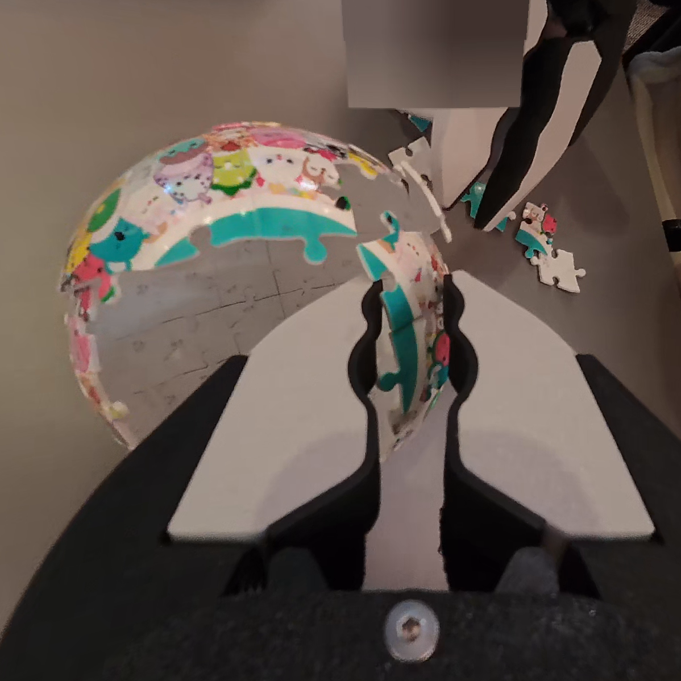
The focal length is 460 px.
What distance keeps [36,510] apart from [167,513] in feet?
0.588

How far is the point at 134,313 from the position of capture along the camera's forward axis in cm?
12.3

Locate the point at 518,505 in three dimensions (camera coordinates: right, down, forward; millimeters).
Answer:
(26, 24, 64)

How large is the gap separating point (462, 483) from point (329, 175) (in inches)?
3.54

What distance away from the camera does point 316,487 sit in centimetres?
7.1

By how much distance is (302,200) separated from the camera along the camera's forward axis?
118 mm

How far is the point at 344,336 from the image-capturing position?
0.101 meters

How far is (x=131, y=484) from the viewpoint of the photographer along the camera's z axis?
77 millimetres

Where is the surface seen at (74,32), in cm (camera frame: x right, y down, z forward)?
(-12.9, -15.6, 24.7)

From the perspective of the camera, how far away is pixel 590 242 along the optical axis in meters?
0.289

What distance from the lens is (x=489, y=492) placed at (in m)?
0.066

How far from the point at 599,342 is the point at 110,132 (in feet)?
0.995

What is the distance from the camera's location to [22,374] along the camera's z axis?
222mm

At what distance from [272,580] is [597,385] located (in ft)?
0.207

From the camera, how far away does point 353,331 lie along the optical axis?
4.02 inches

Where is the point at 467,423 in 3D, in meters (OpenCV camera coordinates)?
(0.023, 0.014, 0.077)
